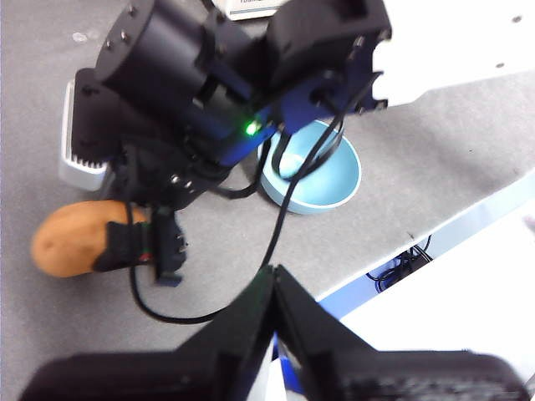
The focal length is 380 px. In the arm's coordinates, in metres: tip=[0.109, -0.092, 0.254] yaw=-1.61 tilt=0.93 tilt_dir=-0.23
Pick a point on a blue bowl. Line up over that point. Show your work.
Blue bowl: at (333, 184)
Going straight down, the gripper lands at: (203, 382)
Offset right in the picture ≈ 0.129 m
Offset up in the picture ≈ 0.212 m
Picture right, in the arm's axes = (cos(yaw), sin(yaw)) = (cos(-1.61), sin(-1.61)) = (-0.039, -0.999)
Picture up, in the arm's axes = (-sin(yaw), cos(yaw)) = (0.999, -0.039)
Move = offset right * picture right + offset up * picture up = 0.129 * (-0.039, -0.999) + 0.212 * (0.999, -0.039) = (0.207, -0.137) m
Target = tip + move = (0.109, -0.092) + (0.207, -0.137) = (0.316, -0.229) m
Length of the move = sqrt(0.207^2 + (-0.137)^2) = 0.248 m
Lined up to begin with (within 0.02 m)? 0.248 >= 0.02, so no
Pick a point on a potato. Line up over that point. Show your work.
Potato: at (69, 240)
Going straight down, the gripper lands at: (203, 382)
Offset right in the picture ≈ -0.121 m
Offset up in the picture ≈ 0.095 m
Picture right, in the arm's axes = (cos(yaw), sin(yaw)) = (cos(-1.61), sin(-1.61)) = (-0.039, -0.999)
Picture up, in the arm's axes = (-sin(yaw), cos(yaw)) = (0.999, -0.039)
Move = offset right * picture right + offset up * picture up = -0.121 * (-0.039, -0.999) + 0.095 * (0.999, -0.039) = (0.100, 0.117) m
Target = tip + move = (0.109, -0.092) + (0.100, 0.117) = (0.209, 0.025) m
Length of the move = sqrt(0.100^2 + 0.117^2) = 0.154 m
Lined up to begin with (within 0.02 m)? 0.154 >= 0.02, so no
